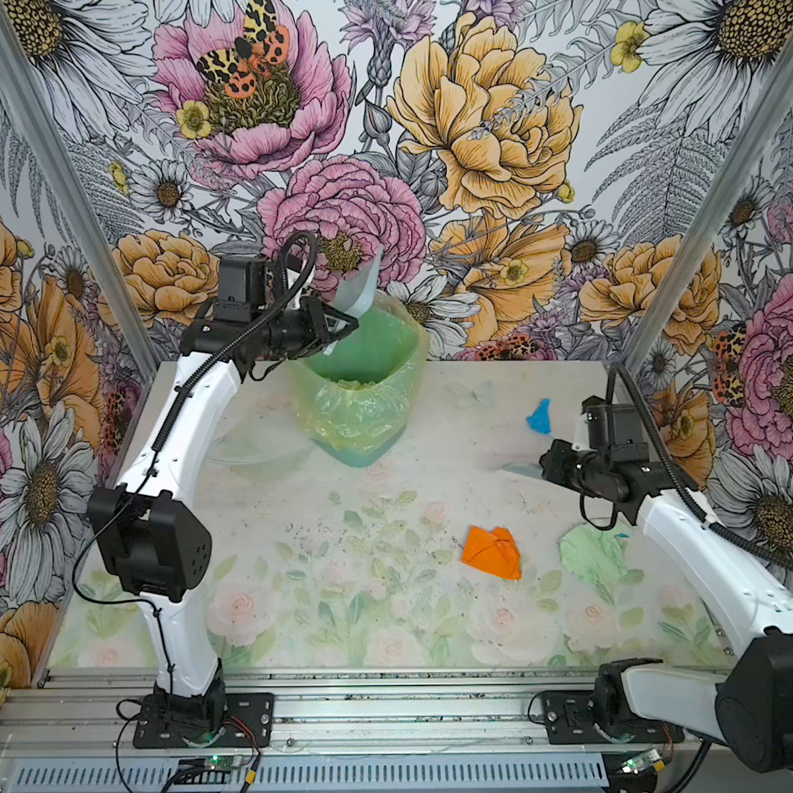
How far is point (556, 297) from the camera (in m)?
1.131
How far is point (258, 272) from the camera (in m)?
0.642
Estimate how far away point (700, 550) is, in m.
0.501
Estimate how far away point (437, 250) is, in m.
1.035
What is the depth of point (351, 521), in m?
0.965
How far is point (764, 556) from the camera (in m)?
0.472
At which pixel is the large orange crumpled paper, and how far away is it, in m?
(495, 552), 0.922 m
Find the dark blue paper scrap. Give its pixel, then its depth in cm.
(540, 421), 111.5 cm
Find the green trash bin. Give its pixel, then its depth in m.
(359, 415), 0.832 m
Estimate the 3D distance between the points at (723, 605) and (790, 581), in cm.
49.5
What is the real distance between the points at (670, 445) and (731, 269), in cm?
40.0
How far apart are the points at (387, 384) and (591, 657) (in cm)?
55.6
